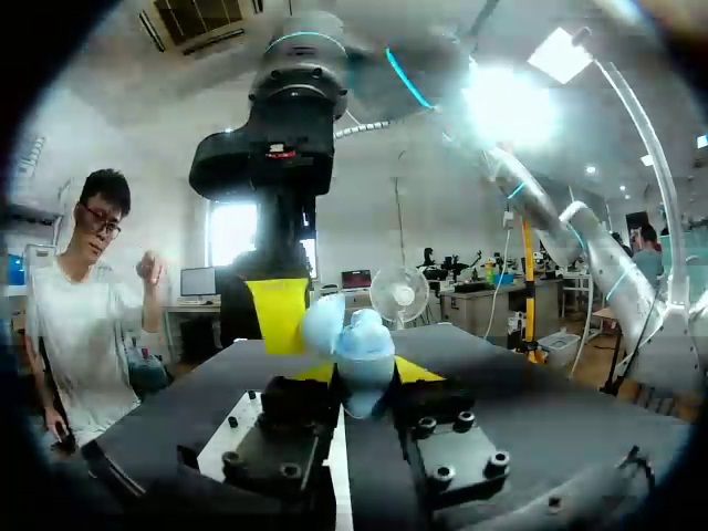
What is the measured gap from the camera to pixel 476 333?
147.9 centimetres

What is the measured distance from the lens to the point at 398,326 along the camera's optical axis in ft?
3.792

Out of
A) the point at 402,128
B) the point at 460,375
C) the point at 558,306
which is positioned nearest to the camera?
the point at 460,375

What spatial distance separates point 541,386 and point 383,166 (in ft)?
9.975

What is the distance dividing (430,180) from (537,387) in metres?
3.044

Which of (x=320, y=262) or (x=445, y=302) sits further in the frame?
(x=320, y=262)

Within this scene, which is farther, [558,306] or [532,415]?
[558,306]

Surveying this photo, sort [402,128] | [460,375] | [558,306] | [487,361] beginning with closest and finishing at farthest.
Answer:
[460,375], [487,361], [558,306], [402,128]

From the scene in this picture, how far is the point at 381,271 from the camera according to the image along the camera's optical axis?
1.273 metres

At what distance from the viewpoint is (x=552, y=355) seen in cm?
115.0

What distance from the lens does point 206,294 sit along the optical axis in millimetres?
2296

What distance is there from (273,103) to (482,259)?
10.498 feet

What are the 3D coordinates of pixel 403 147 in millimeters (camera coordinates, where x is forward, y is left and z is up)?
(2854, -533, 1686)

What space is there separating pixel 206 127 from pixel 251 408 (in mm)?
2764

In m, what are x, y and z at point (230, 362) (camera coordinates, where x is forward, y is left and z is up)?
(0.449, 0.312, -0.214)

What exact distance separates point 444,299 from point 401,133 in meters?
2.345

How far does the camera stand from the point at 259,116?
12.4 centimetres

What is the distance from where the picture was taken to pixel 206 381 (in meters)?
0.334

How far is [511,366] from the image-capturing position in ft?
1.053

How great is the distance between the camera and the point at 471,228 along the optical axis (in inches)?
113.16

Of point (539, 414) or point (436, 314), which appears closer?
point (539, 414)

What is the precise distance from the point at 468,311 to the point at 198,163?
1642 mm

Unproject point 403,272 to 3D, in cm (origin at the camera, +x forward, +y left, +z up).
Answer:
(126.0, -21.2, -1.2)
